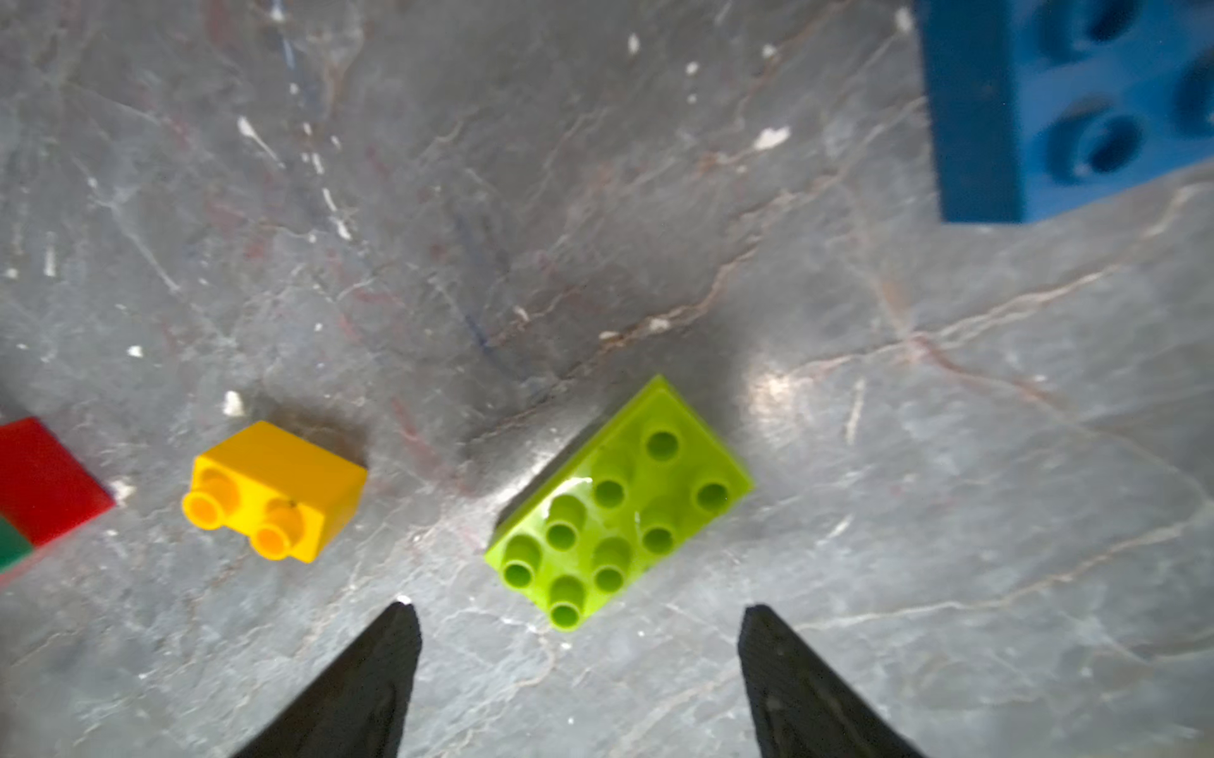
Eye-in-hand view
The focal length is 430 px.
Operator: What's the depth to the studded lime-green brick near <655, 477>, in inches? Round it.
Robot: Roughly 4 inches.
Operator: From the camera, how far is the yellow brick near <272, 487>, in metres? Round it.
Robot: It's roughly 0.10 metres from the lens.
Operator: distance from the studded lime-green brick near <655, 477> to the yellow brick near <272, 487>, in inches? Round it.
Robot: roughly 3 inches
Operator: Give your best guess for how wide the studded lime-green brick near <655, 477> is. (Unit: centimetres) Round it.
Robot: Something like 3 centimetres.
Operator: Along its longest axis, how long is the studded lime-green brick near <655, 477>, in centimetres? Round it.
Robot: Around 6 centimetres long.
